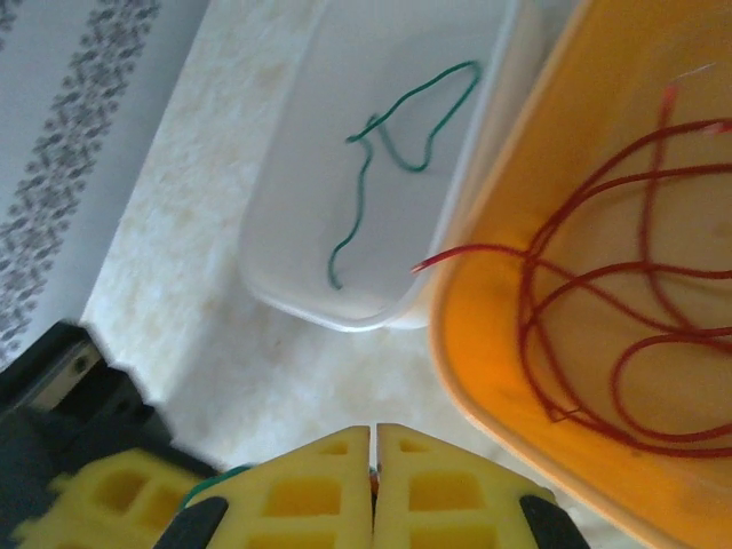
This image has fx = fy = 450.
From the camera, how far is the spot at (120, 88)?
61.9 cm.
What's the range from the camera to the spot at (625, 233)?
22.3 cm.
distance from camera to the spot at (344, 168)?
35.6 cm.
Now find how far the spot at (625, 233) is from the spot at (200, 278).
37.0 cm.
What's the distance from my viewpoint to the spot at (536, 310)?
23.2 cm.
